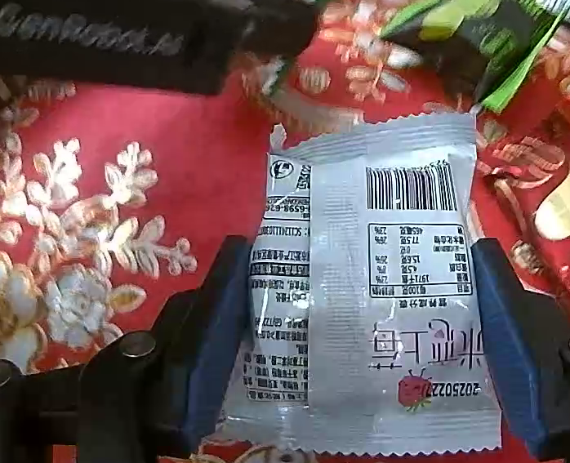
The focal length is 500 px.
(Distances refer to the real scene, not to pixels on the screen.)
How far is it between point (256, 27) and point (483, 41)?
7.4cm

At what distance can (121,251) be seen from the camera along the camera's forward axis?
164 millimetres

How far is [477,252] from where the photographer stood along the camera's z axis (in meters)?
0.11

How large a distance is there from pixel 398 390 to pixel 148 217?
0.338ft

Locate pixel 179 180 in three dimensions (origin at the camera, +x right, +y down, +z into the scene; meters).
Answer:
(-0.037, -0.017, 0.173)

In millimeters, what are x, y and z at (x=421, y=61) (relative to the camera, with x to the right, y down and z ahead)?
(52, -65, 180)

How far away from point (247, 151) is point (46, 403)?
117 millimetres

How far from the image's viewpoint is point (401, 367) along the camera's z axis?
0.343 feet

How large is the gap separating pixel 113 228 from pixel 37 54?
107 millimetres

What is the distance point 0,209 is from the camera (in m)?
0.18

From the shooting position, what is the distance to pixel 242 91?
0.19m

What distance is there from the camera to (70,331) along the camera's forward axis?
155 millimetres

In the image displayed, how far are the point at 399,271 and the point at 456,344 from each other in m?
0.02

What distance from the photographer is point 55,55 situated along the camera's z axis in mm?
69

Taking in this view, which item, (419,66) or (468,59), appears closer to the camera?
(468,59)

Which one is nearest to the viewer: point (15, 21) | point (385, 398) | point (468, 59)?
point (15, 21)

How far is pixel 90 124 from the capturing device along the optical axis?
0.19 metres

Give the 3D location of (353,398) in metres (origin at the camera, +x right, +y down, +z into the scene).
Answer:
(0.014, 0.037, 0.105)

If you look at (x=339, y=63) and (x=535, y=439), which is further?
(x=339, y=63)

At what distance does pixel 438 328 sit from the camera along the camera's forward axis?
0.10 m

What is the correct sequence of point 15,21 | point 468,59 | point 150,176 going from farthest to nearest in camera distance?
point 150,176 → point 468,59 → point 15,21

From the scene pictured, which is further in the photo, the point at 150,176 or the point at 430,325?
the point at 150,176

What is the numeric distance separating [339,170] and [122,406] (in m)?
0.07
